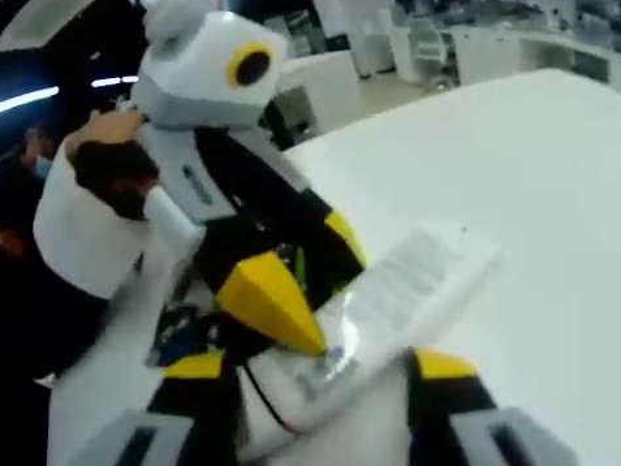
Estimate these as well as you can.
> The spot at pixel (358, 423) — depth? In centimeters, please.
10.4 centimeters.
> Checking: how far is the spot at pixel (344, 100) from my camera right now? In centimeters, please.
166.7 centimeters.
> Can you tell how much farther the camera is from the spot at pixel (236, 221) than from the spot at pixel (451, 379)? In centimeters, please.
3.9 centimeters.
